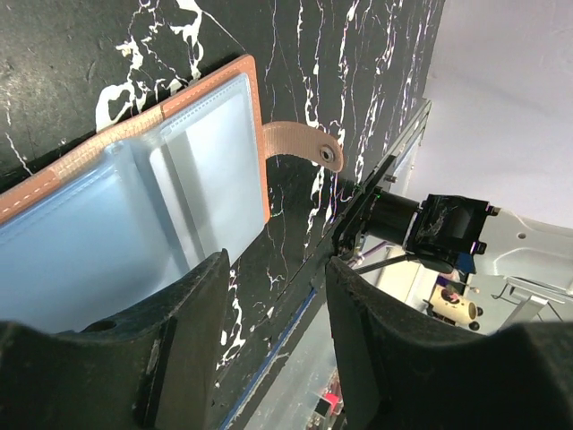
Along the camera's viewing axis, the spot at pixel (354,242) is 17.3 inches out.
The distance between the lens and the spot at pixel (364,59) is 11.6 inches.
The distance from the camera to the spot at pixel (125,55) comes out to 4.4 inches.
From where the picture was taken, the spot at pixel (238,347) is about 10.6 inches away.
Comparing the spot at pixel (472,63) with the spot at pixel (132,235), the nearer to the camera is the spot at pixel (132,235).
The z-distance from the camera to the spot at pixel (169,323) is 3.1 inches.
